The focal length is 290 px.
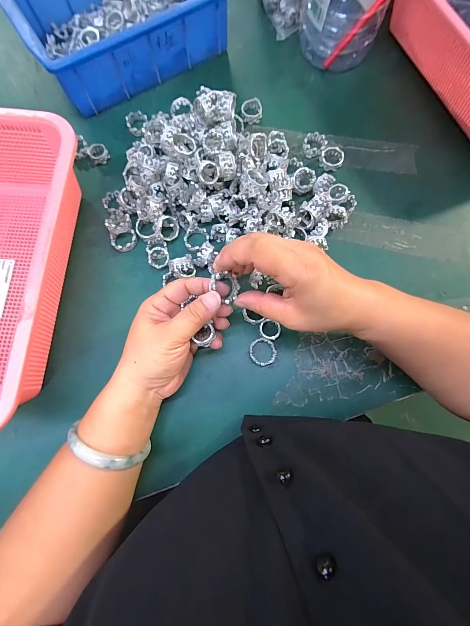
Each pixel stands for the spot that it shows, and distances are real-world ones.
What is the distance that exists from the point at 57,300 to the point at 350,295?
0.952 feet

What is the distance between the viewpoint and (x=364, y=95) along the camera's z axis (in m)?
0.377

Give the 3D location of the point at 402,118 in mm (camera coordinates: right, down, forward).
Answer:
(216, -251, 371)

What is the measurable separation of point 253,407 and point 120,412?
0.419 feet

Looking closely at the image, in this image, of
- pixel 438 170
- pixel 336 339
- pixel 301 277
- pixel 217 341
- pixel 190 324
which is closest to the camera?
pixel 301 277

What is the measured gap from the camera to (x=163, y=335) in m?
0.229

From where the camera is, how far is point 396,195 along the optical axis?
0.347 metres

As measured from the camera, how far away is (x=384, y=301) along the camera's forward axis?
234 mm

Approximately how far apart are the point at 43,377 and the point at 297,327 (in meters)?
0.256

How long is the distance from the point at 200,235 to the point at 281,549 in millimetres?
289

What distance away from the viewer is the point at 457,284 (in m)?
0.322

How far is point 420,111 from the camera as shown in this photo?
37.5 centimetres

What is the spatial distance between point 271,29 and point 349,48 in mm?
113

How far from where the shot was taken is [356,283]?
0.757 ft

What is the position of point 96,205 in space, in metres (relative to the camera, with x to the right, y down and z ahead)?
(-0.166, -0.129, 0.346)

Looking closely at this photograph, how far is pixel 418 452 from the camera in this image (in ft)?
0.636

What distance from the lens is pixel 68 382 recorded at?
1.005 ft

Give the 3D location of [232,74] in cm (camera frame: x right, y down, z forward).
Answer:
(-0.3, -32.9, 39.6)

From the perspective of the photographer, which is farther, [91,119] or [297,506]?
[91,119]

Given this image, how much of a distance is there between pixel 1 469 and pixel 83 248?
0.238 m

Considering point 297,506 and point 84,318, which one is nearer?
point 297,506

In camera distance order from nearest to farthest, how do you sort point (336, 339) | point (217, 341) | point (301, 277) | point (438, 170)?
point (301, 277), point (217, 341), point (336, 339), point (438, 170)
